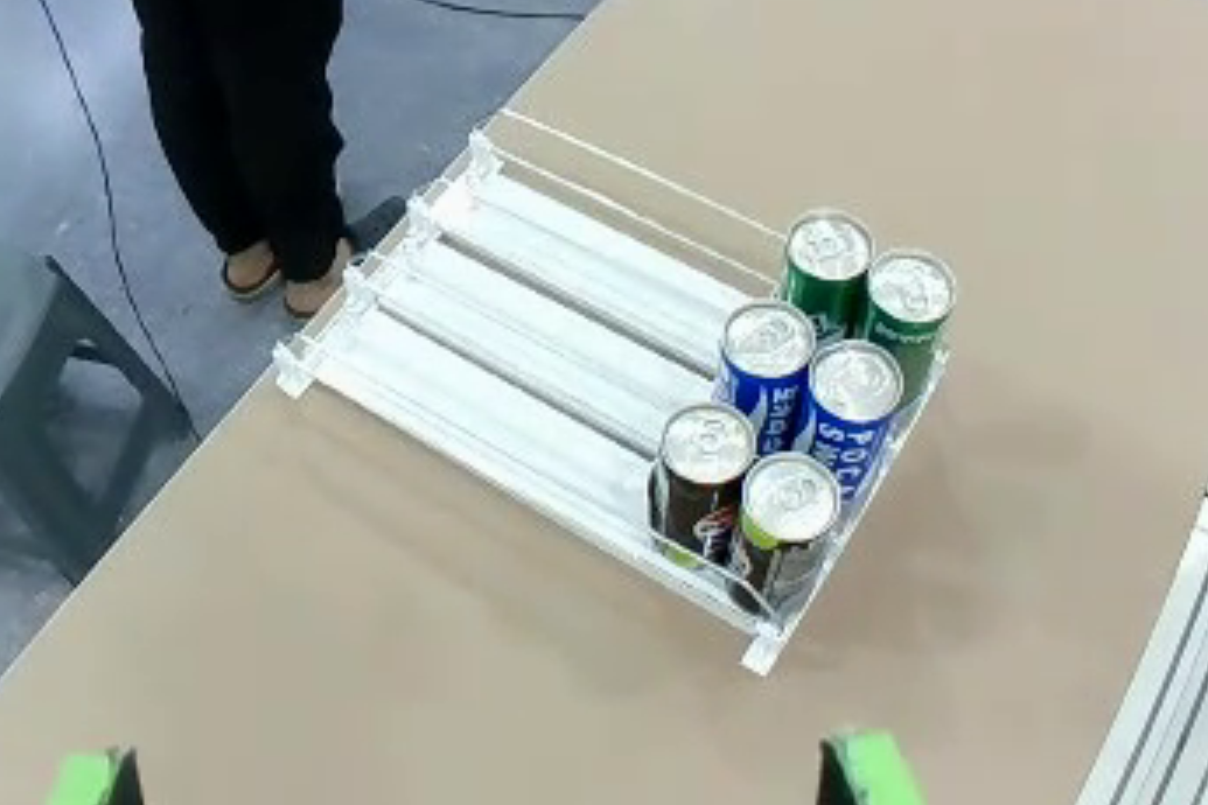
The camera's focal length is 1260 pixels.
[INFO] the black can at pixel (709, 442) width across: 4.9 cm
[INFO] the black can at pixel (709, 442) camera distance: 66.3 cm
